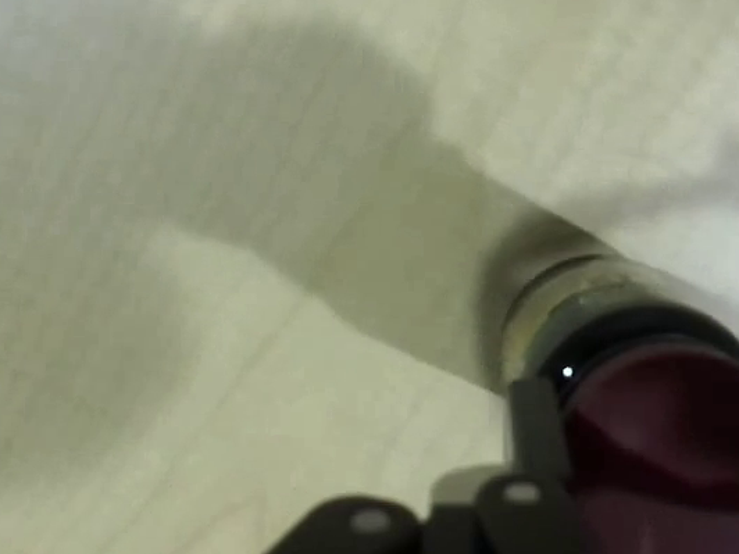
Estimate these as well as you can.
How much distance separates the camera from the point at (399, 308), in cm? Number only. -> 25.6
What distance is the point at (570, 45) from the camera at, in cm? Number only. -> 24.0
Where along the depth axis is the point at (652, 481), counting from the camera, in cm? Number only. -> 15.8
Depth reading at the point at (600, 11), in cm? Number only. -> 23.9
distance camera the point at (168, 410)
Report lengths in cm. Number only. -> 26.4
Is the point at (193, 360) at less than 10 centimetres from the camera? (Y/N) -> N
At what distance from the camera does the point at (731, 114) appear, in cm? Number only. -> 24.3
